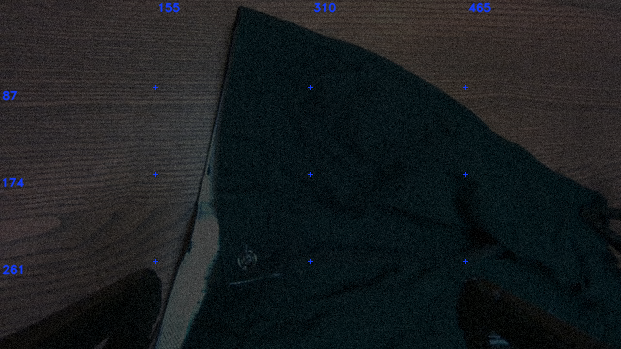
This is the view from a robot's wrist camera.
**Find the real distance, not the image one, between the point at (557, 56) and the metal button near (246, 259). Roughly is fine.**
The distance is about 0.53 meters.

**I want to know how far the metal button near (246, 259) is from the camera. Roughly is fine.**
The metal button near (246, 259) sits about 0.25 meters away.

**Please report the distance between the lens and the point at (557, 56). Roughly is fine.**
Around 0.47 meters.

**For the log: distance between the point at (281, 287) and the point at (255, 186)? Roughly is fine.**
approx 0.09 meters

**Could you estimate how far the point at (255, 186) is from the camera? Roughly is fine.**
Roughly 0.26 meters.

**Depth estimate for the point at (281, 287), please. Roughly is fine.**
0.27 meters.

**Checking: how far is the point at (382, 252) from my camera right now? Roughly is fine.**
It's roughly 0.30 meters from the lens.

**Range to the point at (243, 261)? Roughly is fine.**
0.25 meters from the camera.

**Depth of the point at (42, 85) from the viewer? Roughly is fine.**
Around 0.25 meters.

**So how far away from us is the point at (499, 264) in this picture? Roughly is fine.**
The depth is 0.34 meters.

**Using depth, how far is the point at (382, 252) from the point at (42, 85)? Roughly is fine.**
About 0.32 meters.

